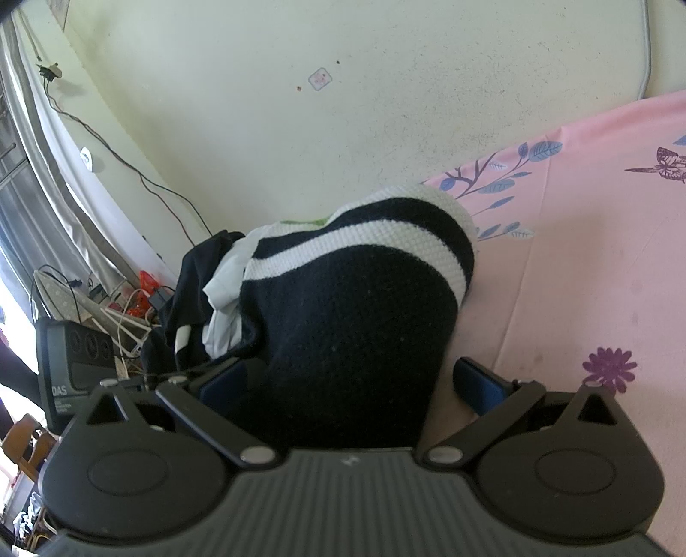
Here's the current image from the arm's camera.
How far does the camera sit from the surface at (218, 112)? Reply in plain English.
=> By my estimate, the surface at (218, 112) is 0.481 meters from the camera.
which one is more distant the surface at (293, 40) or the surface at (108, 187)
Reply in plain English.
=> Of the surface at (293, 40) and the surface at (108, 187), the one farther from the camera is the surface at (108, 187).
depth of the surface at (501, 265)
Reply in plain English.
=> Looking through the camera, the surface at (501, 265) is about 0.211 meters away.
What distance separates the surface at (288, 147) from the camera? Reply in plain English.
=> The camera sees the surface at (288, 147) at a depth of 0.479 meters.
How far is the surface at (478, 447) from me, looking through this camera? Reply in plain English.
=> The surface at (478, 447) lies at roughly 0.061 meters from the camera.
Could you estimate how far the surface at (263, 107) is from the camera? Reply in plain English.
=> The z-distance from the camera to the surface at (263, 107) is 0.435 meters.
